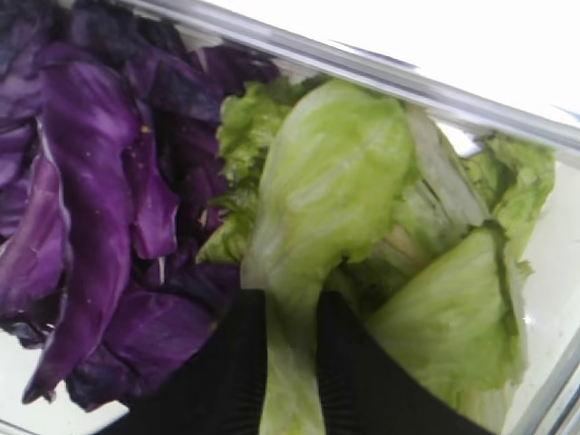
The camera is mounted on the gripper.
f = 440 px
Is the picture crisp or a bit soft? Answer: A bit soft and blurry
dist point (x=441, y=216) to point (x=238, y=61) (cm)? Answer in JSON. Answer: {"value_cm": 7.3}
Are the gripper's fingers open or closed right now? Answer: Slightly open
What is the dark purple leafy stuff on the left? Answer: It looks like pieces of red cabbage.
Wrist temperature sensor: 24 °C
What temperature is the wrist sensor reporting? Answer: 24 °C
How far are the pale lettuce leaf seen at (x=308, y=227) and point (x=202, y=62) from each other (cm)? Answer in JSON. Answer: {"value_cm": 5.8}
